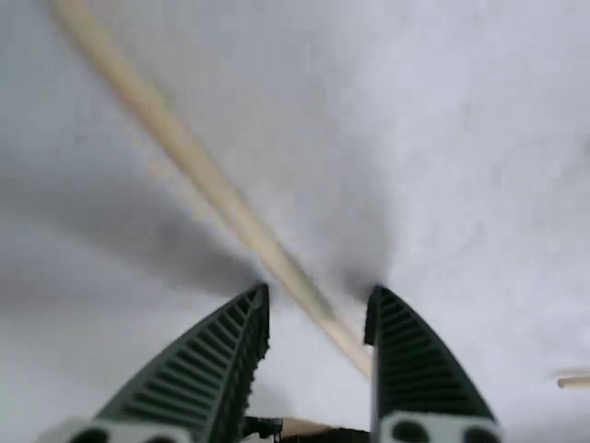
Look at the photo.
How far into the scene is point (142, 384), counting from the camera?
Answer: around 9 centimetres
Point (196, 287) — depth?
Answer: around 14 centimetres
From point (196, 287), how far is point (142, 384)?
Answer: around 6 centimetres
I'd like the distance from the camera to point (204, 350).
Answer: around 10 centimetres
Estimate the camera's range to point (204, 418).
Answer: around 8 centimetres
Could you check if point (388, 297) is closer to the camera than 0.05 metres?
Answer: no
